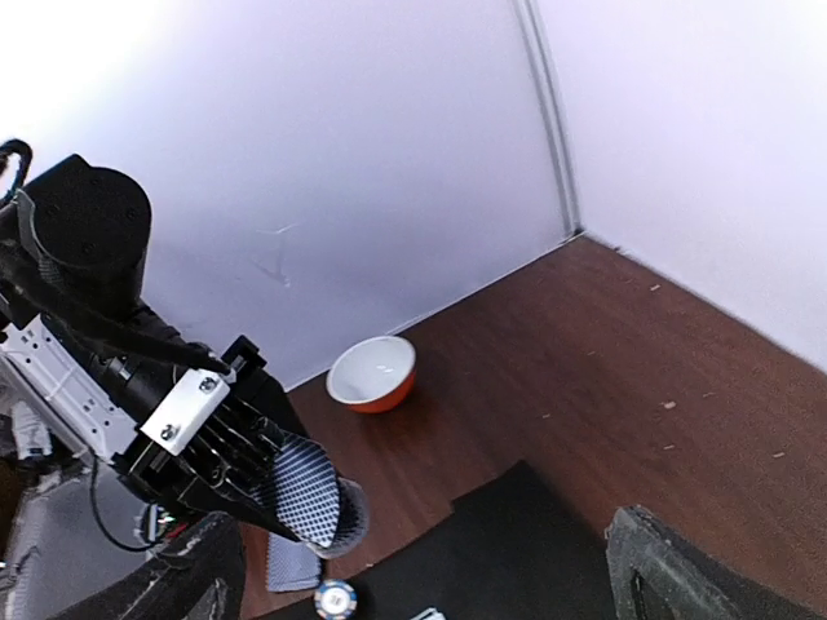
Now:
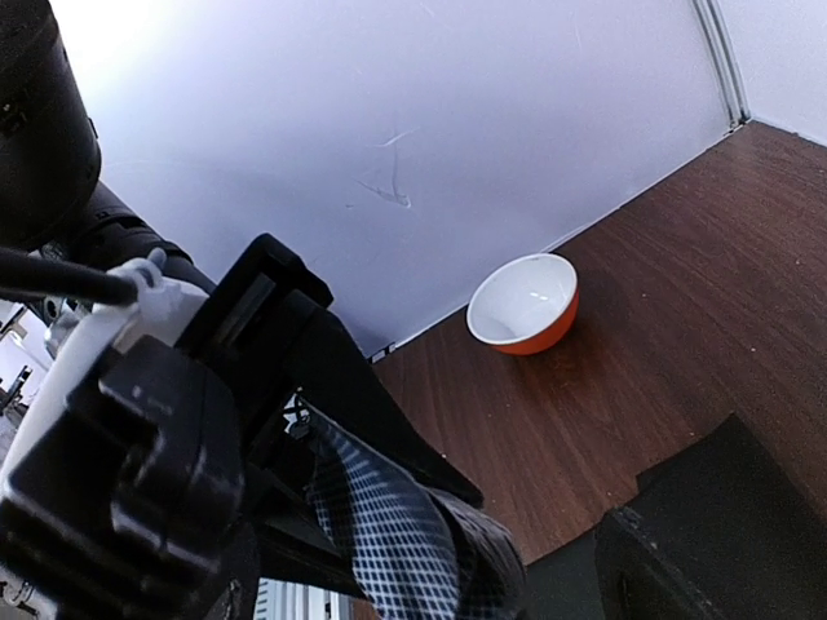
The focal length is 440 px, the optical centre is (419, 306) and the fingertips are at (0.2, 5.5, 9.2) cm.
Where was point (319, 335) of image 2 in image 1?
[269, 390]
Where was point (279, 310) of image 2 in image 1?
[251, 377]
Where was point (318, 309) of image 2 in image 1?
[269, 377]
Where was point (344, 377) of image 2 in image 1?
[281, 410]
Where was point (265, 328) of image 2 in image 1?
[242, 384]
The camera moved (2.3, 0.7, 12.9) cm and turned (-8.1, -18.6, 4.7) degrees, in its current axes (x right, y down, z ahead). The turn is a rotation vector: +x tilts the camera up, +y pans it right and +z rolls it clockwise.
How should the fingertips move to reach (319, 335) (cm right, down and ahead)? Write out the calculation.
Match in image 1: (269, 390)
Lens distortion: too large to triangulate
Depth: about 11.5 cm
Right of the camera = (x - centre x) * depth / focal length = (319 - 419) * 11.5 / 440 = -2.6 cm
Down from the camera = (y - centre y) * depth / focal length = (335 - 306) * 11.5 / 440 = 0.8 cm
From the fingertips = (right, down, depth) - fingertips = (-2.6, 0.8, 11.5) - (0.2, 5.5, 9.2) = (-2.8, -4.7, 2.3) cm
Between the fingers? no
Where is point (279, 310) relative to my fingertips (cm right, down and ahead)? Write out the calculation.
Match in image 1: (251, 377)
Lens distortion: too large to triangulate
Depth: about 11.4 cm
Right of the camera = (x - centre x) * depth / focal length = (279 - 419) * 11.4 / 440 = -3.6 cm
Down from the camera = (y - centre y) * depth / focal length = (310 - 306) * 11.4 / 440 = 0.1 cm
From the fingertips = (right, down, depth) - fingertips = (-3.6, 0.1, 11.4) - (0.2, 5.5, 9.2) = (-3.8, -5.4, 2.2) cm
Between the fingers? no
